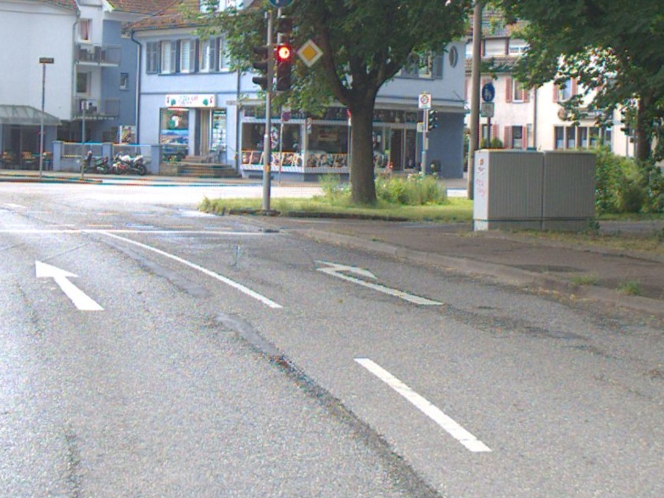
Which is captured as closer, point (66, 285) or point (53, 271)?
point (66, 285)

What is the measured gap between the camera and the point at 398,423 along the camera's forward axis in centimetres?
765

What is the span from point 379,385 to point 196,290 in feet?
17.9

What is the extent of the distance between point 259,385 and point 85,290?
5448mm

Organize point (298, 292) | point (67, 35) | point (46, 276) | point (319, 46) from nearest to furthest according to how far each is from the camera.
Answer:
1. point (298, 292)
2. point (46, 276)
3. point (319, 46)
4. point (67, 35)

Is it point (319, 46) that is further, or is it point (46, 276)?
point (319, 46)

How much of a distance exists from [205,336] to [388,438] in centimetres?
367

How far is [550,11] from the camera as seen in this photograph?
18.5m

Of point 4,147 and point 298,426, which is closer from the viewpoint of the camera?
point 298,426

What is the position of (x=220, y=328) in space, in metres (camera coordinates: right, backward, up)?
(-0.92, -11.23, -0.62)

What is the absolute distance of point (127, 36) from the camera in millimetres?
78069

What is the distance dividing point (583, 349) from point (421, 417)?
295 centimetres

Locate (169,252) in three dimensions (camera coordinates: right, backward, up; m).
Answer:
(-2.17, -18.19, -0.04)

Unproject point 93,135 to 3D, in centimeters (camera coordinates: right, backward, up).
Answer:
(-1360, -7733, 617)

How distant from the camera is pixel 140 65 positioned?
7200cm

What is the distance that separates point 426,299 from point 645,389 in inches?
193

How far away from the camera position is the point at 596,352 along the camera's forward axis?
10246 millimetres

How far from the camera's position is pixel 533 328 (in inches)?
449

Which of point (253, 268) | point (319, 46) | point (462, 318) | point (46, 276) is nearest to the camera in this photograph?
point (462, 318)

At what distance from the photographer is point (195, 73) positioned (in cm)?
6847

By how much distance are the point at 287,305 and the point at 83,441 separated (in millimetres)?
5790

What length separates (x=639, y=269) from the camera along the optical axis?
15.7 m

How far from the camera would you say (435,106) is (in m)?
67.2
